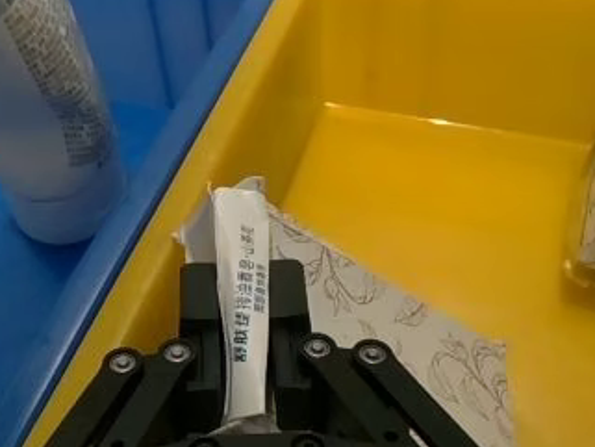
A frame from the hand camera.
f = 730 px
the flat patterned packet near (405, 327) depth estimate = 193 mm
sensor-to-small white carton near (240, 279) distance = 163 mm
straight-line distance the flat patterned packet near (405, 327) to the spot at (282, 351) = 48 mm
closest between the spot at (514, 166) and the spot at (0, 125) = The spot at (0, 125)
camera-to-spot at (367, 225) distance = 278 mm
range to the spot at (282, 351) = 156 mm
